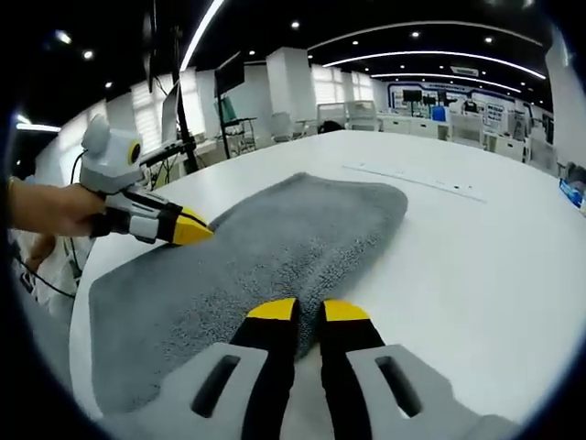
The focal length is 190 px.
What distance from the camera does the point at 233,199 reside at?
31.5cm

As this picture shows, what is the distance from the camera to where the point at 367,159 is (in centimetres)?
43.2

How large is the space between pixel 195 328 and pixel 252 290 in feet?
0.169

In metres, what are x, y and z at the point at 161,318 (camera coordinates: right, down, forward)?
(-0.109, 0.081, 0.102)

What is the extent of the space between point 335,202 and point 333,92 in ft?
20.701

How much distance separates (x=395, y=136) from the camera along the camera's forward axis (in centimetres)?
72.6

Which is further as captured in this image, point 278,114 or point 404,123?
point 278,114

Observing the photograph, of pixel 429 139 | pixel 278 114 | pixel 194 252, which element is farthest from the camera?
pixel 278 114

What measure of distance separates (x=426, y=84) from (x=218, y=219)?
7522 millimetres

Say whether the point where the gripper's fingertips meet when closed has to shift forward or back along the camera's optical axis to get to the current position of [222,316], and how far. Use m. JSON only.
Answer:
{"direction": "back", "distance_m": 0.020}

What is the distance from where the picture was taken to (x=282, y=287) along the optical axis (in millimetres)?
125

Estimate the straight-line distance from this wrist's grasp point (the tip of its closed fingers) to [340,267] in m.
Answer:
0.024

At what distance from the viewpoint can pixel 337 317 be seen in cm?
8.7

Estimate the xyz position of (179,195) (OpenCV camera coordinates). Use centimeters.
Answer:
(-29.6, -4.2, 39.4)

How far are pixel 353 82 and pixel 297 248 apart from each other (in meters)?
7.315

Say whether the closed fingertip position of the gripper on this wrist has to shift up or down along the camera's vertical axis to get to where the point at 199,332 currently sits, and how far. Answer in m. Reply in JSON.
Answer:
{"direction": "down", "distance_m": 0.023}

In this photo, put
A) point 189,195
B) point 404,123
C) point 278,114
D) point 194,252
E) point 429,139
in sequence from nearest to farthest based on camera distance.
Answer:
point 194,252, point 189,195, point 429,139, point 404,123, point 278,114

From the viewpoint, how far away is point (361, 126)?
249.6 centimetres

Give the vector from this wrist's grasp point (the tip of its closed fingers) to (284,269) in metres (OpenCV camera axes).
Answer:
(-0.025, -0.014, 0.011)

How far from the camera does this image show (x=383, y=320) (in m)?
0.105

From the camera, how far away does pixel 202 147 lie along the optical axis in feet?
6.035

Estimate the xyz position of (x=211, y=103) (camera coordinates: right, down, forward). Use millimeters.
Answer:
(-2222, -2655, 3721)

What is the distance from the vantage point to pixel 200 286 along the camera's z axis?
0.423 feet

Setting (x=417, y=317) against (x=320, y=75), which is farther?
(x=320, y=75)

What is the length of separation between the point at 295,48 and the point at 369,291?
5.123 meters

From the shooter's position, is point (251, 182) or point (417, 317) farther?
point (251, 182)

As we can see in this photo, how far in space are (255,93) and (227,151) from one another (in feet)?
11.406
